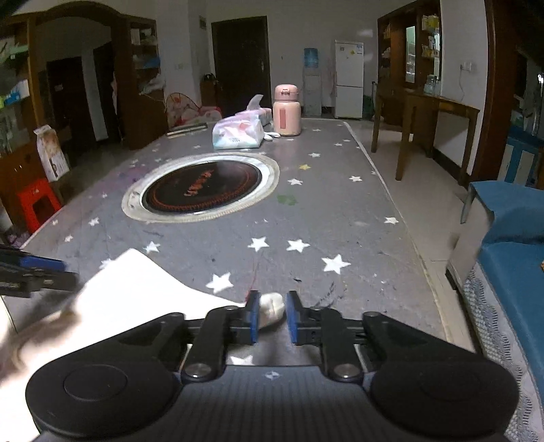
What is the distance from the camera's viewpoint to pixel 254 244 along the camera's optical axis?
306 millimetres

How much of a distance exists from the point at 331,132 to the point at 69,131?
4662 mm

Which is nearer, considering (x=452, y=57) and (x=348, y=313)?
(x=348, y=313)

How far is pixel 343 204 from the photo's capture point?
1.222ft

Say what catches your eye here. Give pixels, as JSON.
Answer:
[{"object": "blue sofa", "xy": [520, 258]}]

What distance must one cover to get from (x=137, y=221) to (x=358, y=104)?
4406 millimetres

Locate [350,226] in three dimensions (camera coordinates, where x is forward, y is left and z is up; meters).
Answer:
(0.325, -0.103, 0.011)

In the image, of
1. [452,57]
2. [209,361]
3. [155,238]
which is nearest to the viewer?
[209,361]

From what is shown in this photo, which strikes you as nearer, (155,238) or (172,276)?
(172,276)

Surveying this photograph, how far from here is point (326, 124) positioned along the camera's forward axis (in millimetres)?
822

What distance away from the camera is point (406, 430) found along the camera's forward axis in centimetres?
3.2

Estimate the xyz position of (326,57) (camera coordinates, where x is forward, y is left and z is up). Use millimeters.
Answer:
(3658, -990, 3206)

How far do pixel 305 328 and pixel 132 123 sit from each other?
4028 mm

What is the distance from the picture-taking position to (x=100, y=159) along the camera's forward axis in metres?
3.18

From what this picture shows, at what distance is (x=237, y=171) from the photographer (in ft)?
1.65

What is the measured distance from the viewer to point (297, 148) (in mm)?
600

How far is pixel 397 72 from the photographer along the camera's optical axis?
315.8cm

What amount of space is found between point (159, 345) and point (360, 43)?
4.70 m
